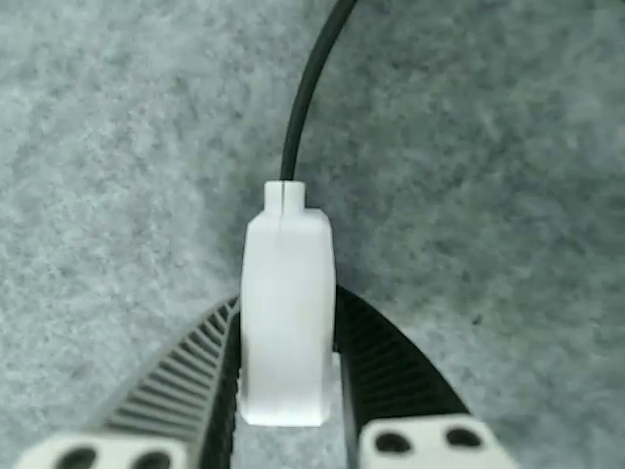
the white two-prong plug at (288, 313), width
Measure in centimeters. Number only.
2.1
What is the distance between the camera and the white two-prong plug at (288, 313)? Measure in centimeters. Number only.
10.0
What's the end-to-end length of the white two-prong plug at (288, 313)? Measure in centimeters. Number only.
5.6
